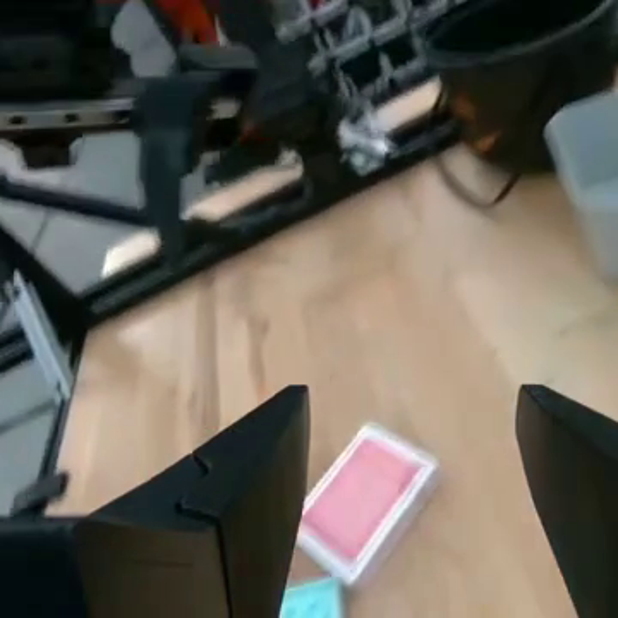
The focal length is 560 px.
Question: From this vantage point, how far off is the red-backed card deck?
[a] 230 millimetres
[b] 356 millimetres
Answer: [b]

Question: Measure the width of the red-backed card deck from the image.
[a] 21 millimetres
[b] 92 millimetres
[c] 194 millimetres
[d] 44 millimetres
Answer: [b]

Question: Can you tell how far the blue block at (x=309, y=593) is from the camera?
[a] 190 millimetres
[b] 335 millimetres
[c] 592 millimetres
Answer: [b]

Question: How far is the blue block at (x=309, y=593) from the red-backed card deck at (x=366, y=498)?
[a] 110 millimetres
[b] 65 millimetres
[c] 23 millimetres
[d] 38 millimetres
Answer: [b]

